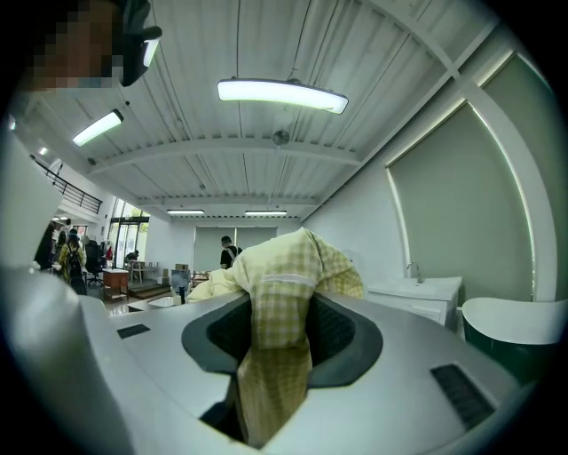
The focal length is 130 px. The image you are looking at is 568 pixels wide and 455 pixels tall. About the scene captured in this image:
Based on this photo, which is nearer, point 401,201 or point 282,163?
point 401,201

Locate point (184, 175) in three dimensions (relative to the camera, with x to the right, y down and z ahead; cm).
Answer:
(-209.4, -103.2, 232.2)

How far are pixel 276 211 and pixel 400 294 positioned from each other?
10.740 feet

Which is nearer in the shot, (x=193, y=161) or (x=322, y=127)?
(x=322, y=127)

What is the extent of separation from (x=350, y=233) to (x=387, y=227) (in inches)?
34.93

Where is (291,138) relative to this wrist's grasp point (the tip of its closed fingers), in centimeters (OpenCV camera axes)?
(10.4, -132.0, 165.3)

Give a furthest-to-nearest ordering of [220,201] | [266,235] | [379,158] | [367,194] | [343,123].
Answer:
[266,235], [220,201], [367,194], [379,158], [343,123]

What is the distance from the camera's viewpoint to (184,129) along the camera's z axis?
1.342m

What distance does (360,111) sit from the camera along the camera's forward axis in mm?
1274

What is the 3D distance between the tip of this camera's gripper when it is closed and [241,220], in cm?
468.2

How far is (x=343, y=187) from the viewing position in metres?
2.822

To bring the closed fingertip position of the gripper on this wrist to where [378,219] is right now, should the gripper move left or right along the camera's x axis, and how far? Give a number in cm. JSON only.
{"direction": "right", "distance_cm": 153.3}

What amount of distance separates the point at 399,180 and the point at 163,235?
6.819 m

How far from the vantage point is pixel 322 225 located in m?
3.753

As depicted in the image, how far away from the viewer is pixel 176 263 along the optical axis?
13.187 feet

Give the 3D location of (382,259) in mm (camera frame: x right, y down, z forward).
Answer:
(1525, 533, 1810)

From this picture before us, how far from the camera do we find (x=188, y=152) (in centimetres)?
149.9

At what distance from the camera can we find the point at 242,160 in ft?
7.116

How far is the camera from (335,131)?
5.324 feet

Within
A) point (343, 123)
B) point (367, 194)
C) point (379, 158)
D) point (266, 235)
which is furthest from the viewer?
point (266, 235)

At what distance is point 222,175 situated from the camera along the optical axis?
252.0 centimetres

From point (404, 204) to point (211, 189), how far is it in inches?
150.63

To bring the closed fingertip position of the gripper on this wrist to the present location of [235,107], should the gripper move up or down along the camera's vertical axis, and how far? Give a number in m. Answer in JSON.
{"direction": "up", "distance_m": 1.429}

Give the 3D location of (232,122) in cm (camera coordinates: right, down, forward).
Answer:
(-66.4, -131.8, 141.2)

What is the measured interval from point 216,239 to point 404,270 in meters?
5.012

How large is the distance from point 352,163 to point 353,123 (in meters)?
0.667

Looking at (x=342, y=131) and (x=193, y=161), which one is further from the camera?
(x=193, y=161)
